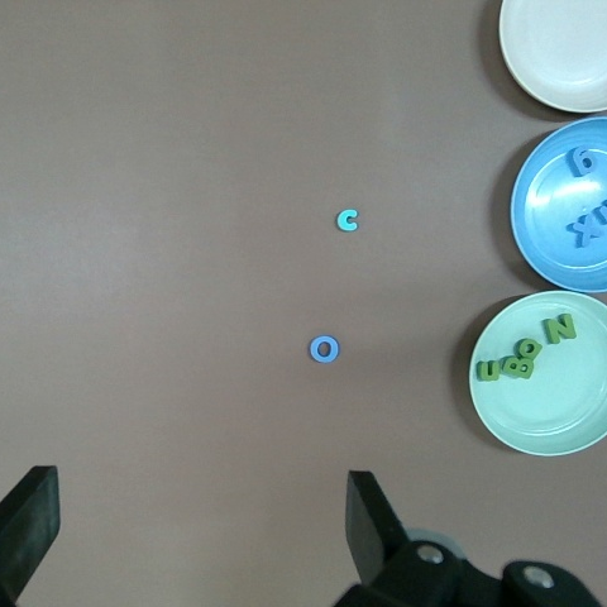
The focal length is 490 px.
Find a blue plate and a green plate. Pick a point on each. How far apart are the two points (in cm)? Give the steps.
Blue plate: pixel (574, 189), depth ≈ 57.1 cm
Green plate: pixel (557, 411), depth ≈ 59.4 cm
Gap in the image plane ≈ 26.7 cm
Depth gap = 59.4 - 57.1 = 2.3 cm
Straight-line distance = sqrt(gap in the image plane^2 + depth gap^2) = sqrt(26.7^2 + 2.3^2) = 26.8 cm
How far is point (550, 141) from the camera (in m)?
0.556
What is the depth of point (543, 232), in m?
0.576
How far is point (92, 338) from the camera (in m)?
0.603
